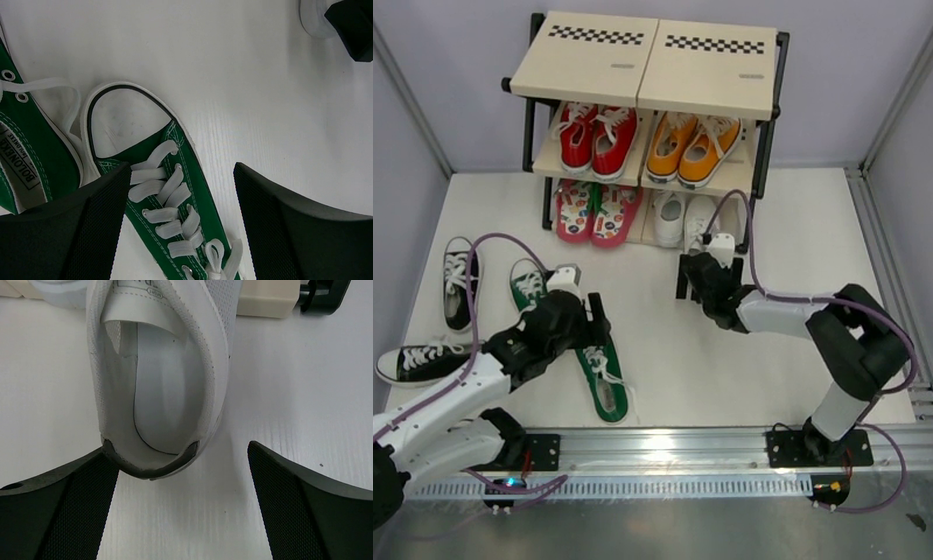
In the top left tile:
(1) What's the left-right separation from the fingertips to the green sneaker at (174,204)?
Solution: left 0.006 m
